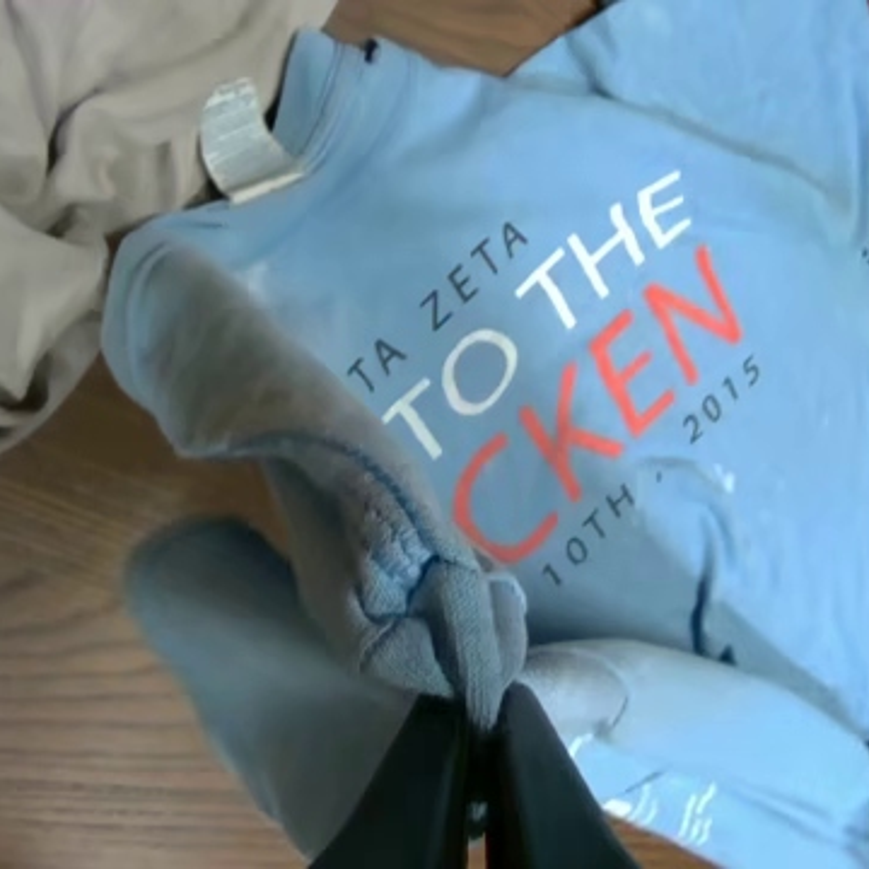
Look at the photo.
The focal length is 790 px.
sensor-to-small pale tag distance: 0.27 metres.
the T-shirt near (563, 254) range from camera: 0.33 metres.
